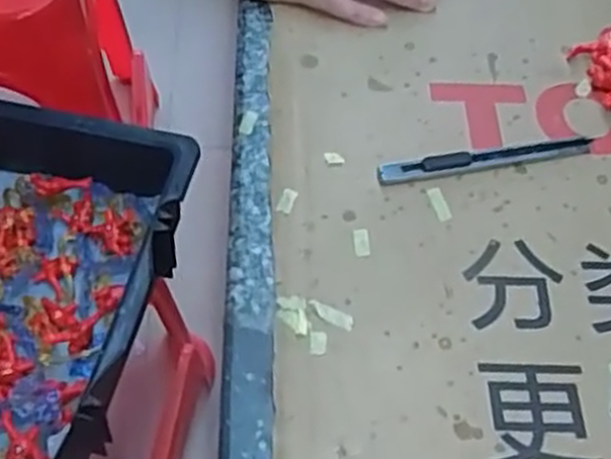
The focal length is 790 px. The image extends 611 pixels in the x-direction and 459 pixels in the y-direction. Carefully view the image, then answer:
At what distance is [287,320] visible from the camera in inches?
15.40

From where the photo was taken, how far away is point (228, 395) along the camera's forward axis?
375 mm

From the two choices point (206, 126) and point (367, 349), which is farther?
point (206, 126)

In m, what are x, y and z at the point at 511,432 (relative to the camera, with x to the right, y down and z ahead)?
(0.092, 0.090, 0.365)

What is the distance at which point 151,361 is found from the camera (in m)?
1.18

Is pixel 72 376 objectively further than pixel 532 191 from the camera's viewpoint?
Yes

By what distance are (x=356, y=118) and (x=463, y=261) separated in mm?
107

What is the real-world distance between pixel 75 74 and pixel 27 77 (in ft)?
0.18

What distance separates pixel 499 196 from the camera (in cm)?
43.3

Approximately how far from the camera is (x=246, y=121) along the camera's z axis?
0.46m

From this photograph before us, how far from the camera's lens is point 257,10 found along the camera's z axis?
1.675ft

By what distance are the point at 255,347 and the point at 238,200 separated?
0.287 ft

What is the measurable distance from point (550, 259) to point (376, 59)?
0.16 metres

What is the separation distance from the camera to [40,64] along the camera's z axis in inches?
35.90

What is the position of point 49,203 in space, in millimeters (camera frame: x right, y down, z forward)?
(-223, -23, 687)

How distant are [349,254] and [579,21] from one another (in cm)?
23.8

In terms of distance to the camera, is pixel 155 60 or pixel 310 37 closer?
pixel 310 37

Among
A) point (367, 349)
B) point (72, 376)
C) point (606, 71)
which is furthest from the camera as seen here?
point (72, 376)

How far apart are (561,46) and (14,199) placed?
0.47 metres

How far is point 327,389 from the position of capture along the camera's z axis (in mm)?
370

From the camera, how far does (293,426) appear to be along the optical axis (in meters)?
0.36

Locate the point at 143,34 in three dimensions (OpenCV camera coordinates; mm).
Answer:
(-314, -377, 1505)

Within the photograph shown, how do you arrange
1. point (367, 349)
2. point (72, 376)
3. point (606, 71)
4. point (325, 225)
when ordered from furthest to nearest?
point (72, 376)
point (606, 71)
point (325, 225)
point (367, 349)
